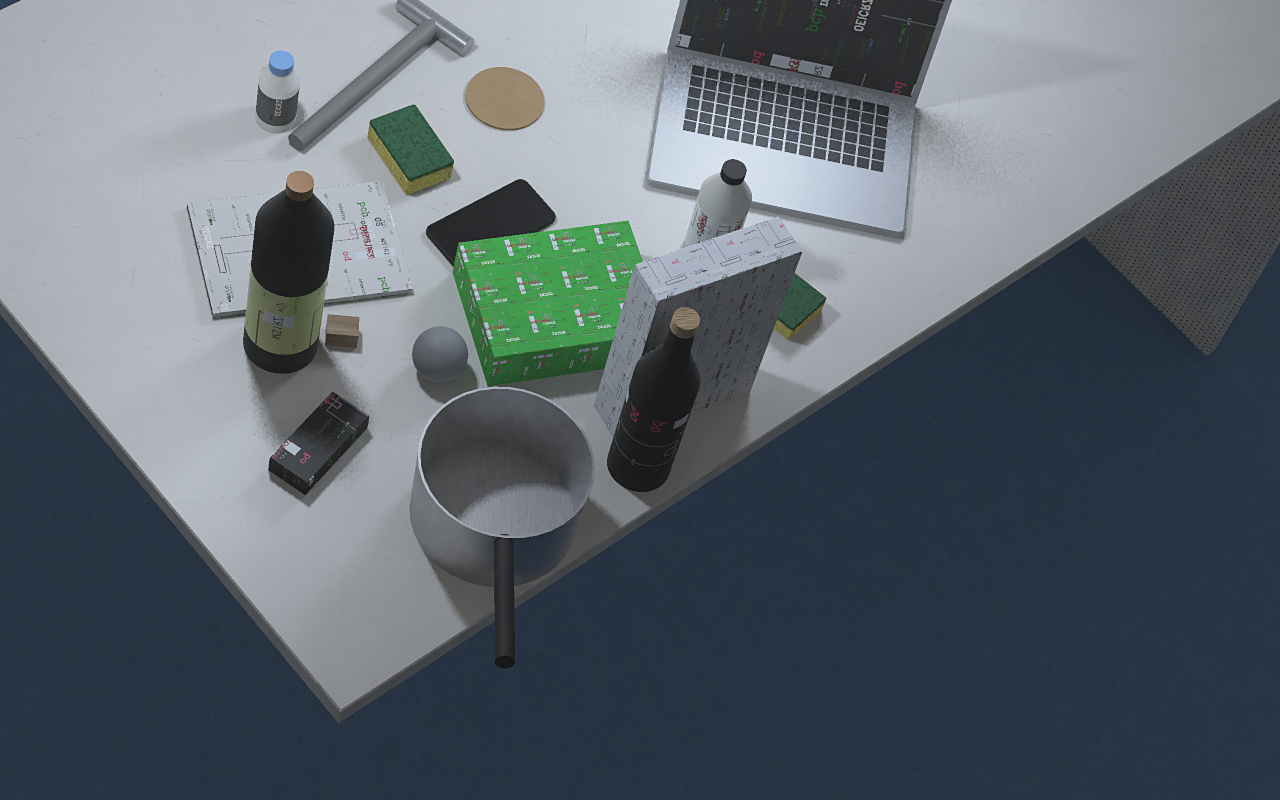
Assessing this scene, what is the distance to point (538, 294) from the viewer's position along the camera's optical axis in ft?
10.993

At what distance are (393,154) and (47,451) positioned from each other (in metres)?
0.959

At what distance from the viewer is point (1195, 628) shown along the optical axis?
4.320 metres

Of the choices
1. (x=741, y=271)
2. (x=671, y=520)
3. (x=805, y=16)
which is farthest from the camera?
(x=671, y=520)

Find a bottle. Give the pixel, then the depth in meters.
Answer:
(720, 204), 3.395 meters

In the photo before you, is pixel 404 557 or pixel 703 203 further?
pixel 703 203

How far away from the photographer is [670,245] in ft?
11.500

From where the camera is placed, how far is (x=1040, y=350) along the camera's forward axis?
179.74 inches

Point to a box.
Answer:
[318,443]

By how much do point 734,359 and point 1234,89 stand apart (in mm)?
942

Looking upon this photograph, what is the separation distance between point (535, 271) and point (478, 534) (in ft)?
1.341

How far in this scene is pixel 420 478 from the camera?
10.253 ft

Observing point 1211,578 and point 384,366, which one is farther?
point 1211,578

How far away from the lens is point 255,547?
3166 millimetres

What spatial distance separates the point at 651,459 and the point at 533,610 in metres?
0.944

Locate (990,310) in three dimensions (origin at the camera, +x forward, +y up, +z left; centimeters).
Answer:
(459.3, 14.6, -57.1)

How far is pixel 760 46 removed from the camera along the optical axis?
143.58 inches

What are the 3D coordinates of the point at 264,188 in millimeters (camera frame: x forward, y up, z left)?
(3444, 259, 459)

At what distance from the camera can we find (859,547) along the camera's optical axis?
169.08 inches
